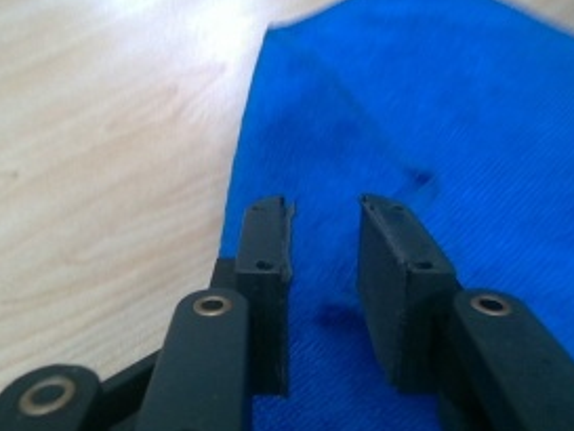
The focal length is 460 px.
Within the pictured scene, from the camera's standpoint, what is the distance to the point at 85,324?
0.450ft

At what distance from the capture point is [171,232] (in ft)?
0.514

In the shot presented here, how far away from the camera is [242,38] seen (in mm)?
222

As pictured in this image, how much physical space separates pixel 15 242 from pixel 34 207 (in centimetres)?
1.5

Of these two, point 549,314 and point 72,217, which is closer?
point 549,314

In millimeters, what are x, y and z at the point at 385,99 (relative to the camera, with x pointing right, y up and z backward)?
(42, 49, -193)

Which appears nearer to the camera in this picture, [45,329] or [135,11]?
[45,329]

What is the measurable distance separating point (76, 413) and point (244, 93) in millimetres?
164

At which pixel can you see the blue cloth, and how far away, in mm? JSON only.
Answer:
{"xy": [511, 146], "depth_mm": 179}

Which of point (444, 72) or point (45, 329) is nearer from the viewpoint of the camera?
point (45, 329)

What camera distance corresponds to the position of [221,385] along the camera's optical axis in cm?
5.3

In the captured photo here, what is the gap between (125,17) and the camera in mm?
233

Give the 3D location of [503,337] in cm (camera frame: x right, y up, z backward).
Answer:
(2.8, -1.6, -6.1)

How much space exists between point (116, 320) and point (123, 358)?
0.041ft

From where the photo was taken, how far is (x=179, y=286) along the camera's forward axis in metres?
0.144

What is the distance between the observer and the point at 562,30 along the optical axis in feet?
0.732

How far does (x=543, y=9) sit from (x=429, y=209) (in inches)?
6.05

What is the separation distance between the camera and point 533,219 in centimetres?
15.8
